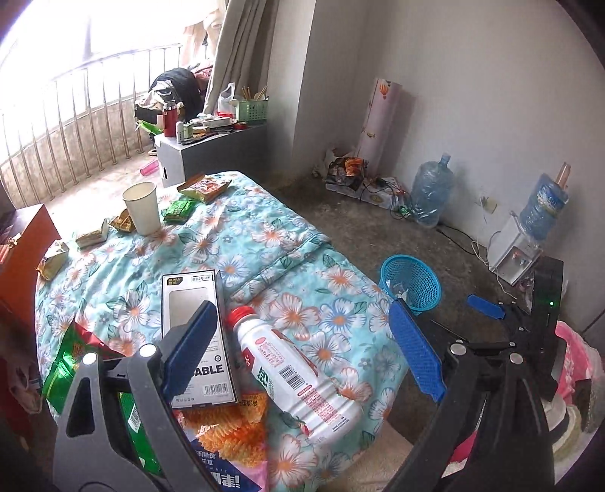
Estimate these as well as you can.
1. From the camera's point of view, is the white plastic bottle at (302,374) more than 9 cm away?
yep
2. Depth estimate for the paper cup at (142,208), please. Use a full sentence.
The distance from the camera to the paper cup at (142,208) is 33.3 cm.
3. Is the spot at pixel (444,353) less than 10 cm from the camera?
yep
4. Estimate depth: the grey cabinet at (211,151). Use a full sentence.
From the look of it, the grey cabinet at (211,151) is 102.1 cm from the camera.
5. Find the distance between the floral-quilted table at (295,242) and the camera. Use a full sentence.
The distance from the camera to the floral-quilted table at (295,242) is 41.7 cm.
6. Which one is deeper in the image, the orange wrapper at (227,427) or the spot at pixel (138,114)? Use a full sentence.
Between the orange wrapper at (227,427) and the spot at pixel (138,114), the one that lies farther from the camera is the spot at pixel (138,114).
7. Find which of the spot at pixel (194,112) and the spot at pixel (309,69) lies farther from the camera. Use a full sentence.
Between the spot at pixel (194,112) and the spot at pixel (309,69), the more distant from the lens is the spot at pixel (194,112).
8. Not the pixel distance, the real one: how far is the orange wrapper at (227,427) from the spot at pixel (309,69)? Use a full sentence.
distance from the orange wrapper at (227,427) to the spot at pixel (309,69) is roughly 146.2 cm
